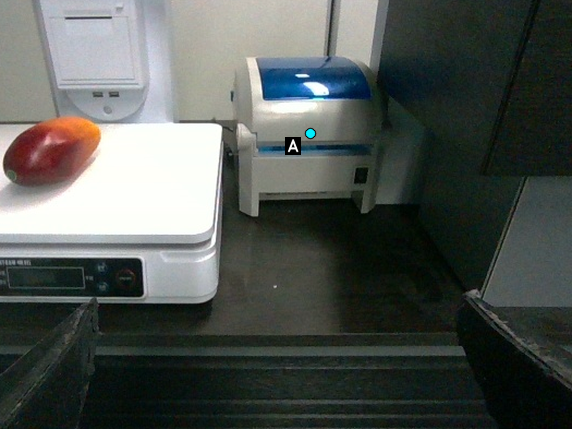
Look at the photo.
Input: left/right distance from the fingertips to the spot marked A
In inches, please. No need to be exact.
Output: 3 inches right
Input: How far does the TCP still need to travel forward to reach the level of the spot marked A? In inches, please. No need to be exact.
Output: 16 inches
